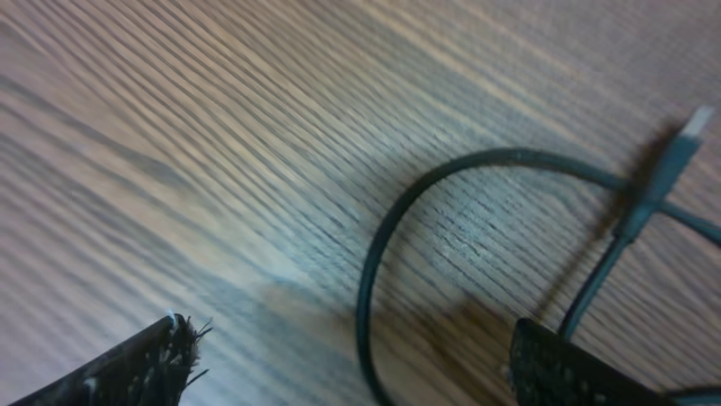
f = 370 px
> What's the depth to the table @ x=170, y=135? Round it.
15cm
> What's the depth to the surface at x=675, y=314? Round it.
13cm
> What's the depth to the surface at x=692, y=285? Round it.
13cm
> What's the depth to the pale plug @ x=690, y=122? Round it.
13cm
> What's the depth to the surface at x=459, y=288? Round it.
14cm
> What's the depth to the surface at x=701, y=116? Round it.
13cm
